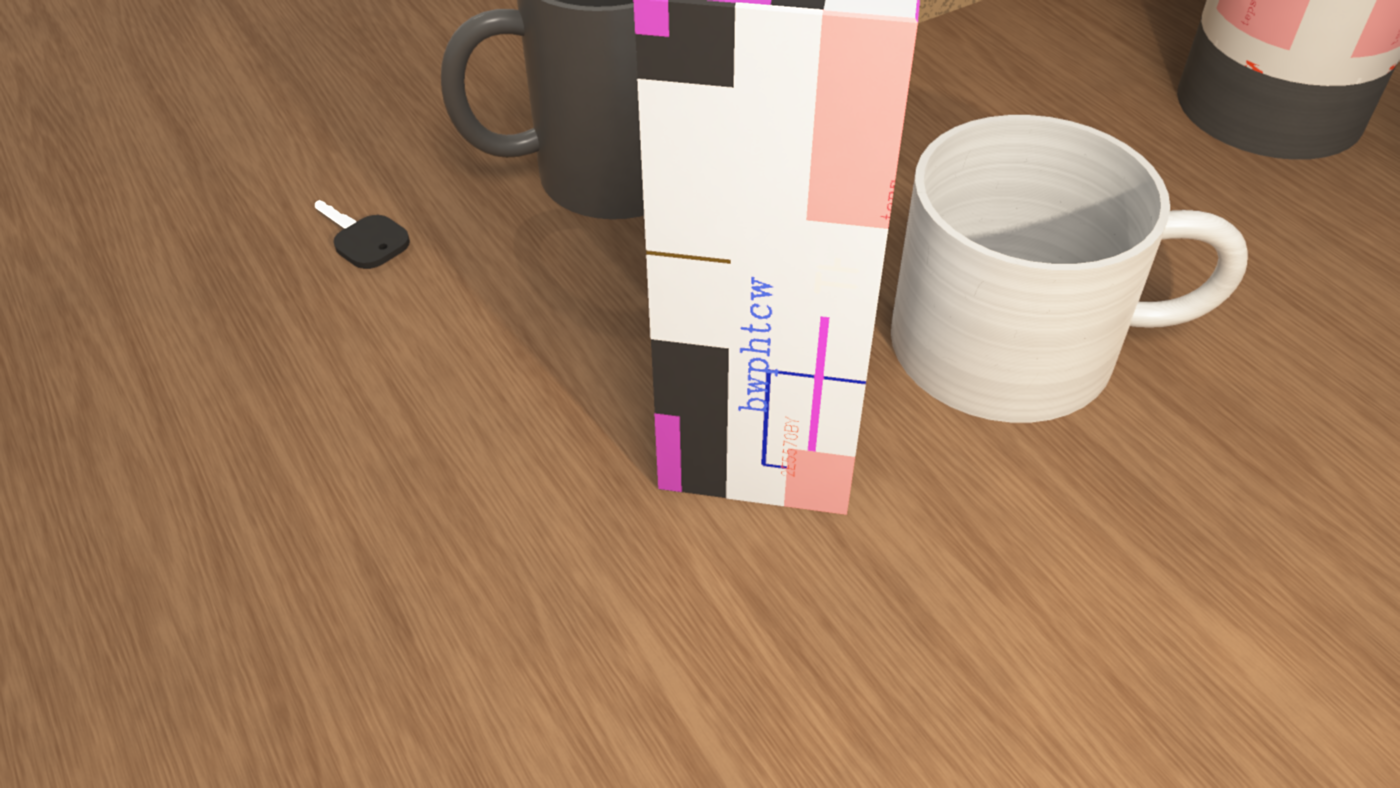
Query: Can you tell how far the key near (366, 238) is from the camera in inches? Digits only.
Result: 20.2
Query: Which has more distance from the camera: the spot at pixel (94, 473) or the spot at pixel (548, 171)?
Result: spot at pixel (548, 171)
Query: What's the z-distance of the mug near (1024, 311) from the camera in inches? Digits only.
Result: 15.9
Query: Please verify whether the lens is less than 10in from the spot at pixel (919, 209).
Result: nope
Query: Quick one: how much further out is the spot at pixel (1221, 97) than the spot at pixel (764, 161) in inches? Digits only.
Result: 9.5
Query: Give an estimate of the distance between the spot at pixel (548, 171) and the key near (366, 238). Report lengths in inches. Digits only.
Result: 3.3
